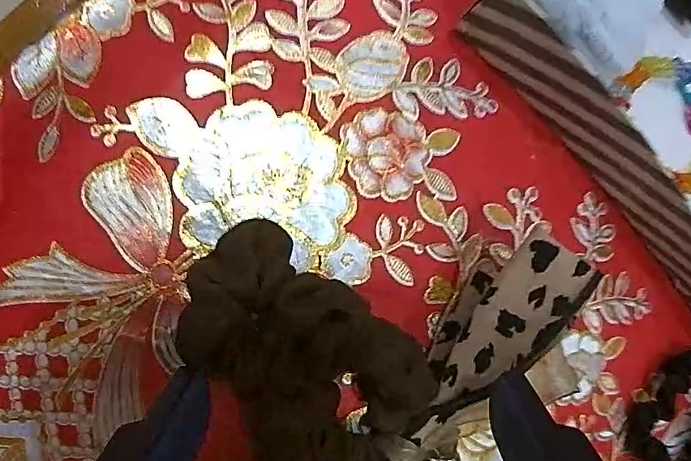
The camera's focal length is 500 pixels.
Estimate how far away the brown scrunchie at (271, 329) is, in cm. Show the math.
Actual span ~ 4.3 cm
Opposite edges: (241, 411), (356, 294)
Apparent span = sqrt((356 - 241)**2 + (411 - 294)**2) = 164 px
Depth = focal length * actual span / apparent span = 500 * 4.3 / 164 = 13.1 cm
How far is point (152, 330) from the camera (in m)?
0.132
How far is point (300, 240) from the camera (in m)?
0.144
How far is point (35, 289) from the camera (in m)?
0.123
